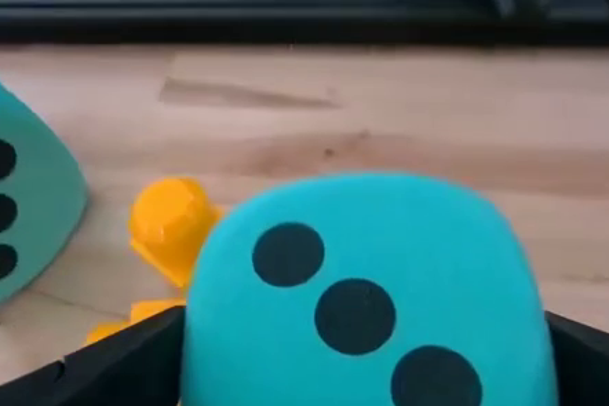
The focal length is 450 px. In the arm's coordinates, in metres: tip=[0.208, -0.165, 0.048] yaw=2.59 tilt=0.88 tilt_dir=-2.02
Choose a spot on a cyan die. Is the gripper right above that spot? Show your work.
Cyan die: at (367, 350)
Spot straight below the gripper: (361, 325)
Gap right in the image ~ 0.001 m
Gap up in the image ~ -0.013 m
Image right, in the arm's axes = (cos(yaw), sin(yaw)) = (cos(2.59), sin(2.59)) = (-0.852, 0.524)
Image up, in the arm's axes = (-sin(yaw), cos(yaw)) = (-0.524, -0.852)
Move = gap right * image right + gap up * image up = 0.001 * (-0.852, 0.524) + (-0.013) * (-0.524, -0.852) = (0.006, 0.012) m
New position = tip + move = (0.208, -0.165) + (0.006, 0.012) = (0.214, -0.153) m
Distance to move = sqrt(0.006**2 + 0.012**2) = 0.013 m
Lined up (within 0.02 m)? 0.013 < 0.02, so yes
